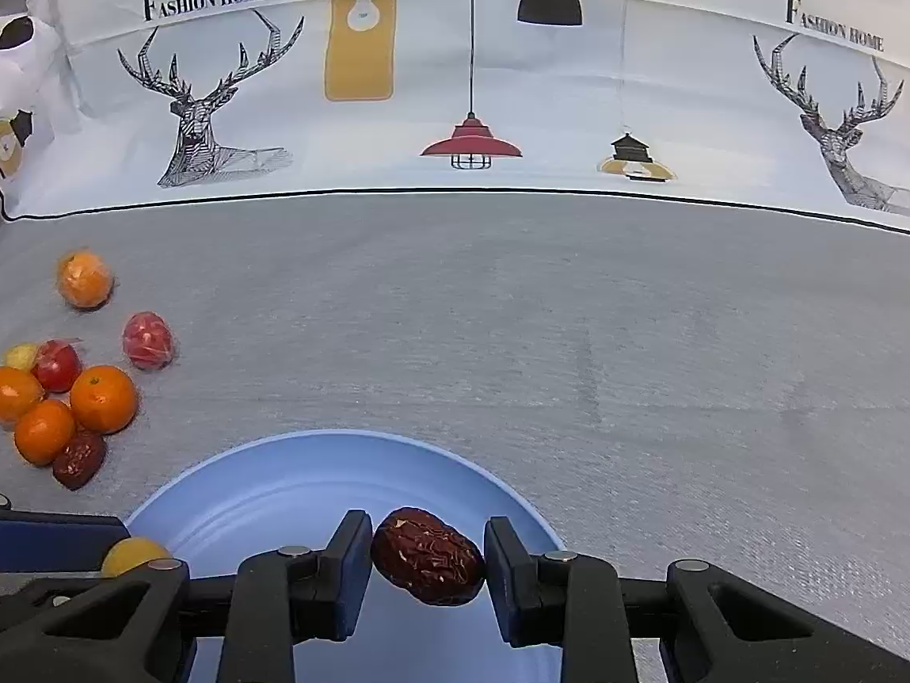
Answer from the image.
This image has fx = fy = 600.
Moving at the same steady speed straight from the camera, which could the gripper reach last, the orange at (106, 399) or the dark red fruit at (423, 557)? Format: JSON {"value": "the orange"}
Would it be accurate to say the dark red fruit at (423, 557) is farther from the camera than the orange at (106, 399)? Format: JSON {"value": "no"}
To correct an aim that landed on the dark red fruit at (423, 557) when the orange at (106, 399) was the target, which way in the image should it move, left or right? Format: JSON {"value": "left"}
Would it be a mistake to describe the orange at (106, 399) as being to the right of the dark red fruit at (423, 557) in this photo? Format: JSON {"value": "yes"}
